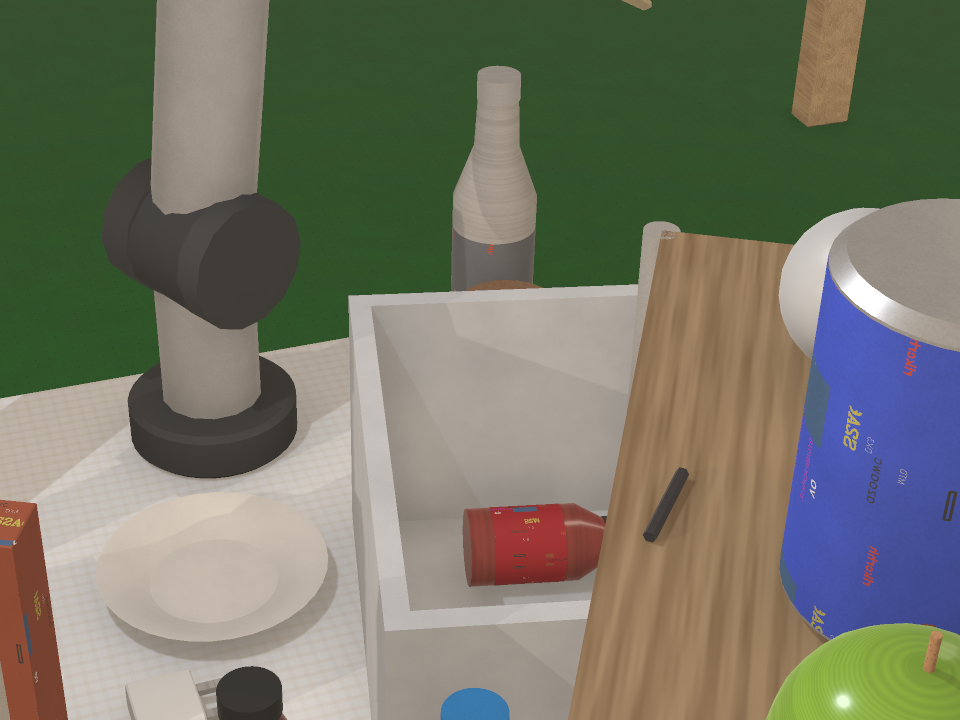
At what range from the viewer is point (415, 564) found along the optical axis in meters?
1.094

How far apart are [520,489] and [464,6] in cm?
285.2

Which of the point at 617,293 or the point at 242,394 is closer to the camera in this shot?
the point at 617,293

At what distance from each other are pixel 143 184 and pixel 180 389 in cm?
14.2

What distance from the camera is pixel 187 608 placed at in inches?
41.43

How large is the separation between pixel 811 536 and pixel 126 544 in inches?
27.56

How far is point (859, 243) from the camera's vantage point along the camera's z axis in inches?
17.22

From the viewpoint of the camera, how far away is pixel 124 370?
2.596 metres

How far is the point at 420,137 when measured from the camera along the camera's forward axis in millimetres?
3285

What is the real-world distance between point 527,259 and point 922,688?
87.6 centimetres

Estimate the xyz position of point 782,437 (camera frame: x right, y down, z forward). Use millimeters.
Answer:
(97, 25, 555)

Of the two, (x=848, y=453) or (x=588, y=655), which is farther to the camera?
(x=588, y=655)

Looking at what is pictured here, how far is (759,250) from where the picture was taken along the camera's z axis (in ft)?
2.153

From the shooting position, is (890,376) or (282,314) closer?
(890,376)

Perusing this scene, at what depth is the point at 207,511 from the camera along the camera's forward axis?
111.7 cm

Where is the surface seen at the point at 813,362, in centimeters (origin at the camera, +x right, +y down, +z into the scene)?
(8.8, 0.1, 45.2)

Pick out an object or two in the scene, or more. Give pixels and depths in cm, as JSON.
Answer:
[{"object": "plate", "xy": [211, 566], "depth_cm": 108.6}]

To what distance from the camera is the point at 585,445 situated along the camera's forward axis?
1114mm
